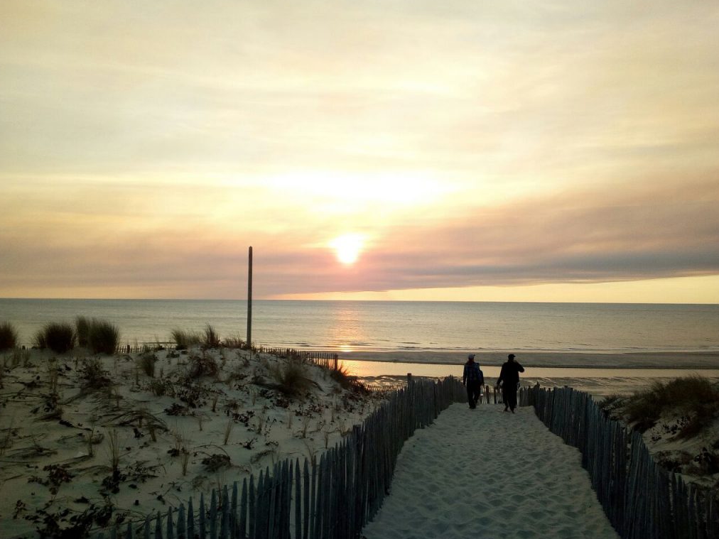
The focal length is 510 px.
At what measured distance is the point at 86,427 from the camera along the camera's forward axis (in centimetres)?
774

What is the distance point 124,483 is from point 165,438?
1.70 meters

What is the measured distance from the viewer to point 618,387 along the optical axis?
26.2 m

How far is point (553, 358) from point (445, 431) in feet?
102

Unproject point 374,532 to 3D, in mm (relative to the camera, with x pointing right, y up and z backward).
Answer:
(181, -3134, -6036)

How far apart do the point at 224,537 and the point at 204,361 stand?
351 inches

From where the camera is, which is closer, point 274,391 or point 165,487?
point 165,487

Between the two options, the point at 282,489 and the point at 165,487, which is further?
the point at 165,487

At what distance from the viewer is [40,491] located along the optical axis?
572 cm

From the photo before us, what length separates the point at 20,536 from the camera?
472cm

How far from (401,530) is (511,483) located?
253 centimetres

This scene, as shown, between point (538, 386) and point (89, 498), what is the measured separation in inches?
469

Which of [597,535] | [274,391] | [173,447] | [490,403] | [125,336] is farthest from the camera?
[125,336]

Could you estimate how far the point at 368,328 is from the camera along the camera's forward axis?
75.5 meters

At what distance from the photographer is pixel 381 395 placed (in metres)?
16.2

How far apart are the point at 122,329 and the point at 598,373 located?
51.8 m

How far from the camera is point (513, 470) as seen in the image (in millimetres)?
8536

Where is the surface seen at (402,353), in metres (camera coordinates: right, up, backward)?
(3.62, -7.10, -42.74)

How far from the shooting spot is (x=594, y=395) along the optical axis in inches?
879

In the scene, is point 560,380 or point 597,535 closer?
point 597,535

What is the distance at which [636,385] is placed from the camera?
26787mm

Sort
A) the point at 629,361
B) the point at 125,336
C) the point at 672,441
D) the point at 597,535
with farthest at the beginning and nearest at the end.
1. the point at 125,336
2. the point at 629,361
3. the point at 672,441
4. the point at 597,535

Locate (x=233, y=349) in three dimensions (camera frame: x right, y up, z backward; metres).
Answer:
(-3.52, -2.25, -14.13)
